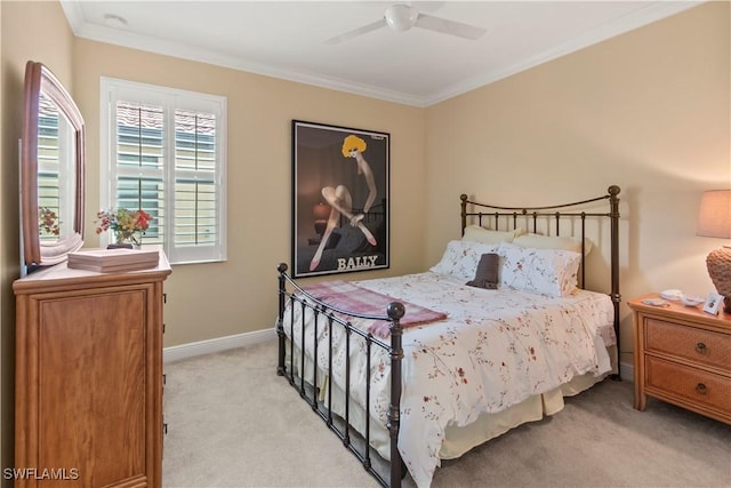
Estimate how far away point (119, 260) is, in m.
1.508
